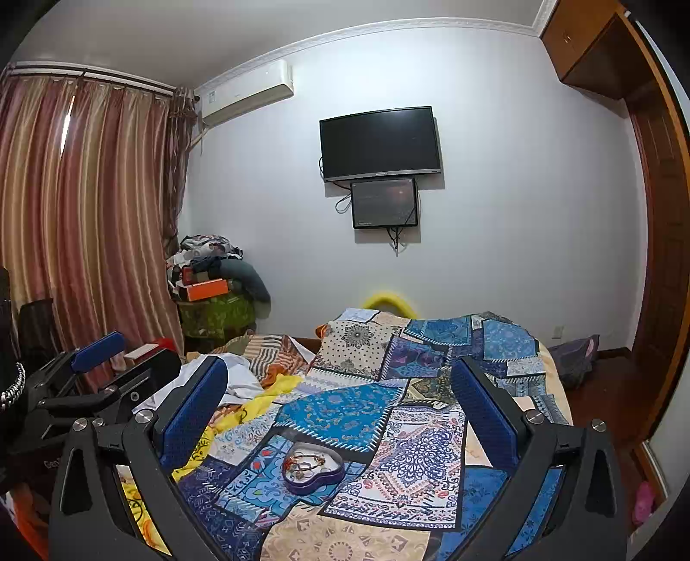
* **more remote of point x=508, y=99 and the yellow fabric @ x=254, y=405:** Point x=508, y=99
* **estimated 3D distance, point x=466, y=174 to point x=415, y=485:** 161 cm
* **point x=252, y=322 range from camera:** 205 cm
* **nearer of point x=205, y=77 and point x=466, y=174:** Point x=466, y=174
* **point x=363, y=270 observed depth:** 173 cm
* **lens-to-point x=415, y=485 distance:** 28 cm
